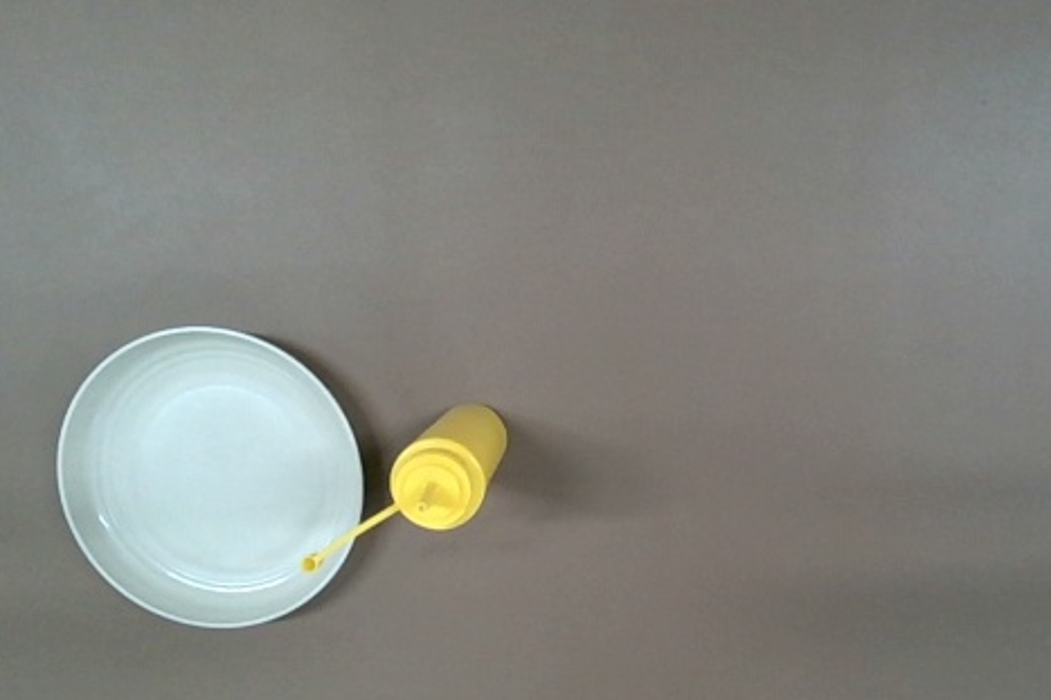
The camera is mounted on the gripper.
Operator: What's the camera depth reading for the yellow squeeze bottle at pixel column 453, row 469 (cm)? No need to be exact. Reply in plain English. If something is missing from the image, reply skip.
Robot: The yellow squeeze bottle at pixel column 453, row 469 appears at a camera distance of 43 cm.
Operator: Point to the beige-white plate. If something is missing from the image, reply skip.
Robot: column 212, row 476
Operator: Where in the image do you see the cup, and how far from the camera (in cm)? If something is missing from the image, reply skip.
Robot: skip
